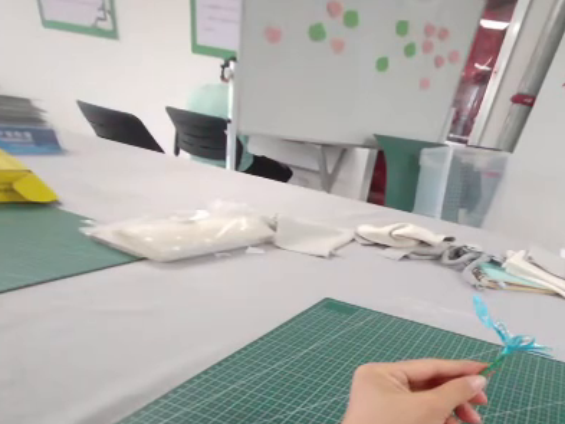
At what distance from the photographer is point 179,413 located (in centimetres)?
36.4

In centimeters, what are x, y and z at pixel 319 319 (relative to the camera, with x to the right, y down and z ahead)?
(4.2, 17.4, 56.2)

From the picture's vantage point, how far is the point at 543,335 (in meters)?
0.558

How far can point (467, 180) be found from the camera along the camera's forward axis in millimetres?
2634

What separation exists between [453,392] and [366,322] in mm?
327

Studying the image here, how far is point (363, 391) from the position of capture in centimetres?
23.6

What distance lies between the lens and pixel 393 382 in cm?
24.0

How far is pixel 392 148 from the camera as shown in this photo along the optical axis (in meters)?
2.667

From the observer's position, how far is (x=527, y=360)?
0.468 m

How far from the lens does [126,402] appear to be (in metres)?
0.385

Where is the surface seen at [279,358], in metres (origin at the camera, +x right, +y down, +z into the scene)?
(-0.010, 0.201, 0.461)

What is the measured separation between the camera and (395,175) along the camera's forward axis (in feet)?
8.542

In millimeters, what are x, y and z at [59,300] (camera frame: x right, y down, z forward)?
(-260, 141, 591)
